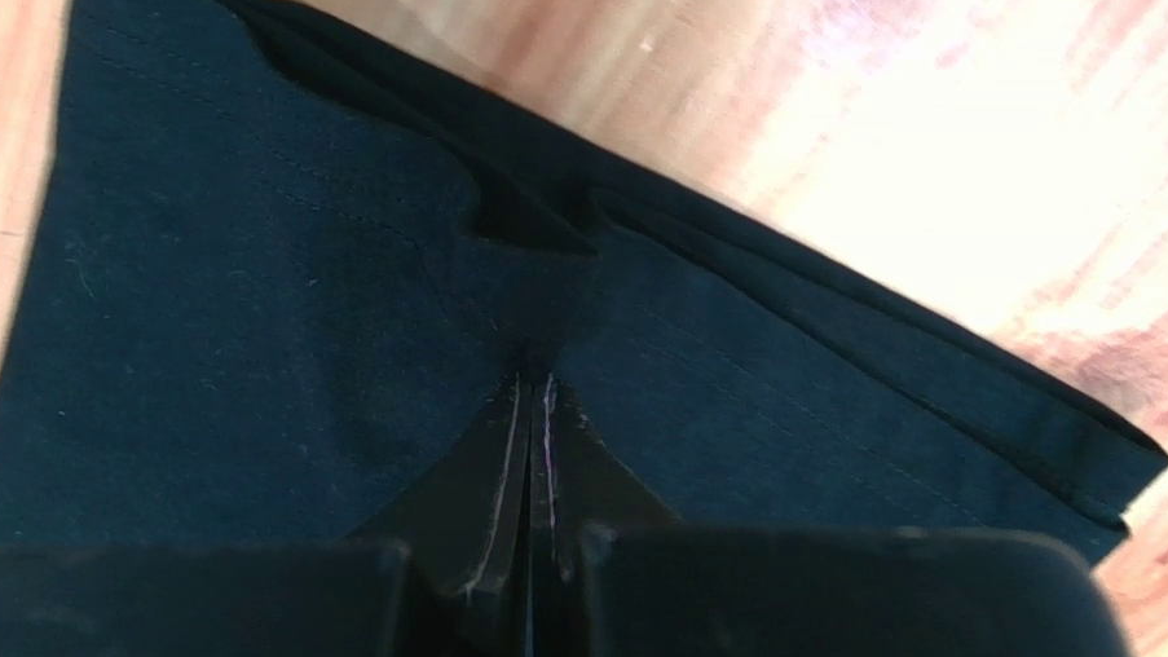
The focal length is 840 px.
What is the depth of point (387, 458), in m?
0.208
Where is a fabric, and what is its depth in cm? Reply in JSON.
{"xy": [336, 241], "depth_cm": 19.0}
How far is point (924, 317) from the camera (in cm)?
17.6
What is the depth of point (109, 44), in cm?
18.5
